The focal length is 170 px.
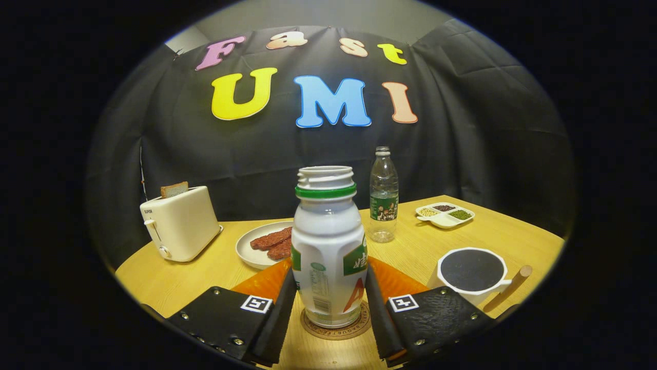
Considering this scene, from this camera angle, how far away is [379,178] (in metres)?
0.299

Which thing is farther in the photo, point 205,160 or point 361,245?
point 205,160

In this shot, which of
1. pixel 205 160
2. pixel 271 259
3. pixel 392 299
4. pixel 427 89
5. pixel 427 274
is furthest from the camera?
pixel 427 89

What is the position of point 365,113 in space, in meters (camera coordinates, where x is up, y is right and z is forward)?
(0.397, 0.139, 0.663)

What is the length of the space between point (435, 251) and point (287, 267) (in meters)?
0.272

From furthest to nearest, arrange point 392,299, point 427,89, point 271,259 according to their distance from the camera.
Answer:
1. point 427,89
2. point 271,259
3. point 392,299

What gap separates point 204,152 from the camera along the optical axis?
50.9 cm

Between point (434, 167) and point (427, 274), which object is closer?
point (427, 274)

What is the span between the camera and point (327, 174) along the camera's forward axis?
9.2 cm

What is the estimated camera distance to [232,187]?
1.889 feet

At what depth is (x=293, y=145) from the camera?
611 millimetres

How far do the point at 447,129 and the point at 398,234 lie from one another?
0.822 m

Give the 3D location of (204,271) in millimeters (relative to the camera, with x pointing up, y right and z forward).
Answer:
(-172, -245, 210)

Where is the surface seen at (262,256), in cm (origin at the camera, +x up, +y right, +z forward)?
(-14.1, -13.7, 27.8)

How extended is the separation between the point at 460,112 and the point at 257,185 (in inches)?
46.27

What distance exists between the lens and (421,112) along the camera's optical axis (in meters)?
0.738

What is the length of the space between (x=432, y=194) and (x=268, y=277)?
0.945 meters

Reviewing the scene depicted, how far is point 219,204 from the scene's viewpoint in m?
0.570

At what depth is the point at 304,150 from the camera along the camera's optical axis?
625 mm

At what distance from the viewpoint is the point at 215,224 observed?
353mm

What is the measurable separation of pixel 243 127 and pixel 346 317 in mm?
699

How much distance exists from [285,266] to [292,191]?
54.1 centimetres

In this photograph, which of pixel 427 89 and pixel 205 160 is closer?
pixel 205 160
